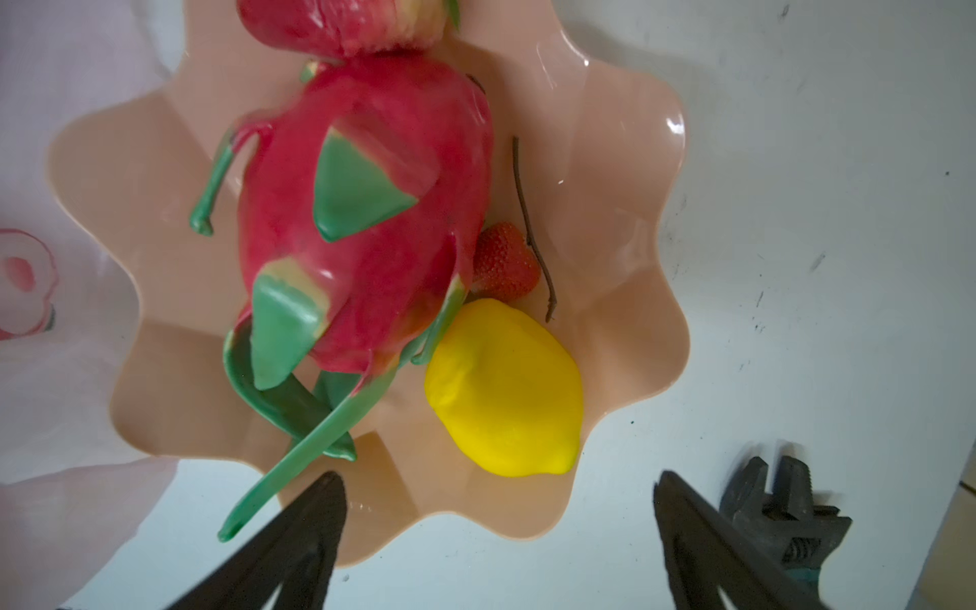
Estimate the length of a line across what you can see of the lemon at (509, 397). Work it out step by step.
True size ≈ 6.8 cm
Edge pixels: (473, 460), (548, 332)
Size in pixels = √((548 − 473)² + (460 − 332)²) = 148 px
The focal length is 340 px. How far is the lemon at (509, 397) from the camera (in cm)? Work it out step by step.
Depth = focal length × true size ÷ size in pixels = 340 × 6.8 ÷ 148 = 15.6 cm
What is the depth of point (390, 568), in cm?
22.9
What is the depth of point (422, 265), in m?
0.123
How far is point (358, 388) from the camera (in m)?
0.130
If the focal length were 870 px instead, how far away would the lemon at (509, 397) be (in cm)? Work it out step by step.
Depth = focal length × true size ÷ size in pixels = 870 × 6.8 ÷ 148 = 40.0 cm
